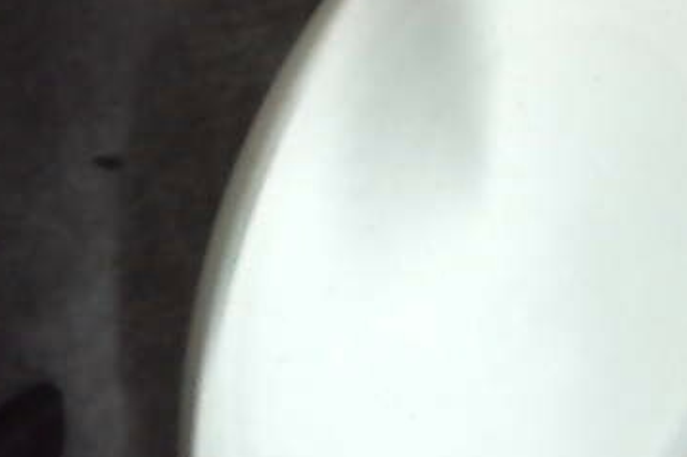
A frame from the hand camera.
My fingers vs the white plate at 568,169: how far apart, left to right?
3.7 cm to the right

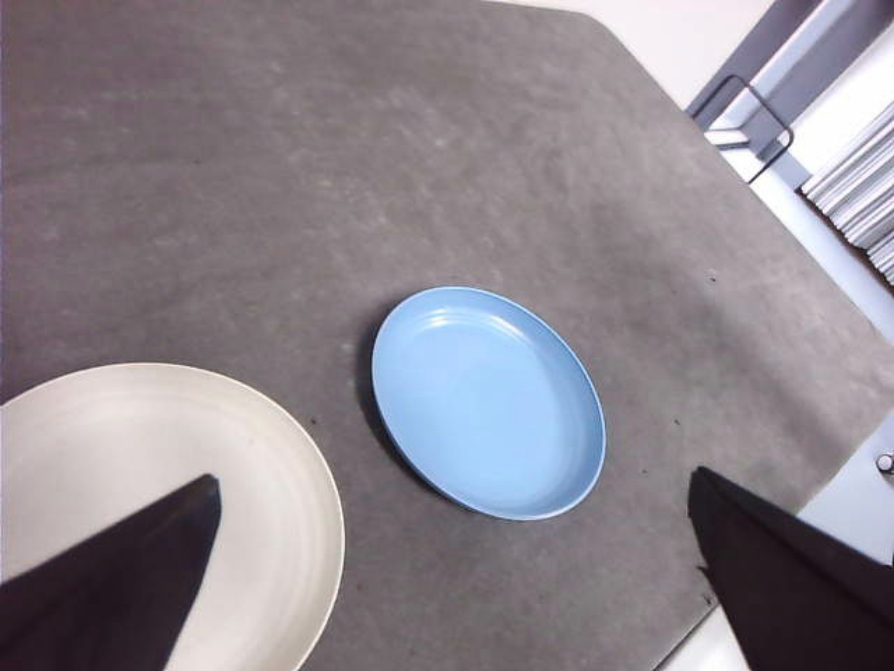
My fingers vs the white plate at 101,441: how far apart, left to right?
20.4 cm to the left

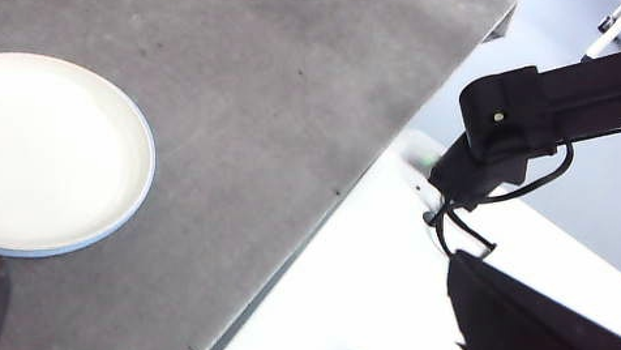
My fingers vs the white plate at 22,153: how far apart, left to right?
18.1 cm to the left

